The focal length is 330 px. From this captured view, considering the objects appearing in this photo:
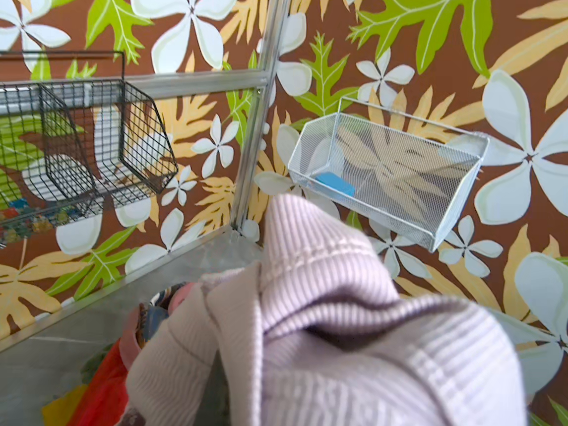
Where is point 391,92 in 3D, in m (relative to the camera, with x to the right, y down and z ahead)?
(0.190, -0.205, 0.615)

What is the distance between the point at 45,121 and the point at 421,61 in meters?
0.594

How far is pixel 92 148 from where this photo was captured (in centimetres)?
50.2

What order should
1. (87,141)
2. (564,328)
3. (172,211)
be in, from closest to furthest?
(87,141), (564,328), (172,211)

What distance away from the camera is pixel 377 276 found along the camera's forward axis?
0.283ft

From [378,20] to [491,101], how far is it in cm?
22.4

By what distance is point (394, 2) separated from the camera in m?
0.564

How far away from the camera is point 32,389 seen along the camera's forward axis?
485 millimetres

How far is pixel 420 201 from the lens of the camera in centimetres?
65.1

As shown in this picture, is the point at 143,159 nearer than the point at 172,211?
Yes

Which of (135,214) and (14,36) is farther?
(135,214)

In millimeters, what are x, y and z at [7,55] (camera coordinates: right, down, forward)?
(-336, -179, 352)

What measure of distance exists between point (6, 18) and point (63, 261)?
382 millimetres

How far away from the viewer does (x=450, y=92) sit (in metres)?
0.562

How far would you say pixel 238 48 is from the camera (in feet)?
2.169

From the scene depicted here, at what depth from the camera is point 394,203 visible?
0.681 m

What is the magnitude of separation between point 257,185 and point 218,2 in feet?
1.450

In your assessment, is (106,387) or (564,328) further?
(564,328)

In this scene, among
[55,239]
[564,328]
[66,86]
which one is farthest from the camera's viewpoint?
[564,328]

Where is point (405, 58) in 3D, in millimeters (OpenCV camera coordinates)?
(205, -251, 584)

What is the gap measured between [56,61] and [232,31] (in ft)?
1.113

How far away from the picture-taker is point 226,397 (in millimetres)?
75

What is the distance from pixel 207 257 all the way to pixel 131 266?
0.175m
